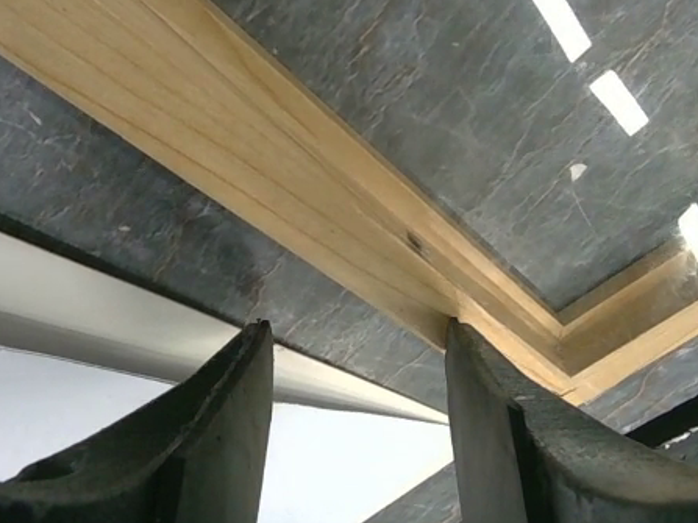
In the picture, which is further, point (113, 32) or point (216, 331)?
point (216, 331)

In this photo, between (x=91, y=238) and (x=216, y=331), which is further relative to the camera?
(x=216, y=331)

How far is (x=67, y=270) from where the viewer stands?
0.439ft

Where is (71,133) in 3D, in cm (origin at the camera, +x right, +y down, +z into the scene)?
(-4.8, -2.2, 11.7)

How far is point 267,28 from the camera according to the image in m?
0.111

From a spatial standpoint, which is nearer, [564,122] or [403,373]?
[564,122]

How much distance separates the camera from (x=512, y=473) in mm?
80

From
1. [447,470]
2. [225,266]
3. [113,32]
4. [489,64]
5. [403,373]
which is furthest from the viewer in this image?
[447,470]

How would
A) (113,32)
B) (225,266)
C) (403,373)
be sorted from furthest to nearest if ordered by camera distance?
(403,373), (225,266), (113,32)

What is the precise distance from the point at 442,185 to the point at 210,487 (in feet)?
0.260

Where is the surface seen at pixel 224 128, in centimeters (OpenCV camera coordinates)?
(-2.0, -2.2, 11.1)

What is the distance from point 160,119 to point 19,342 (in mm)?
65

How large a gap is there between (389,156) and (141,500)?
87 millimetres

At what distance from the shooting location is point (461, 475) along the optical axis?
4.81 inches

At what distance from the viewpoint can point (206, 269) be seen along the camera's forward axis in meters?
0.145

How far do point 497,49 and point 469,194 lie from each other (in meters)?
0.033

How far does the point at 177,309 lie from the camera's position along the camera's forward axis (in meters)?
0.148

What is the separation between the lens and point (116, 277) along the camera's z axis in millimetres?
141

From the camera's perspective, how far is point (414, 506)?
0.785 ft

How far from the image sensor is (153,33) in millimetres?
100

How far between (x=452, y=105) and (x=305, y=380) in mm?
82

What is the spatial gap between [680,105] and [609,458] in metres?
0.092

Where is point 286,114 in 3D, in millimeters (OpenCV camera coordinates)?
(-11, -25, 117)
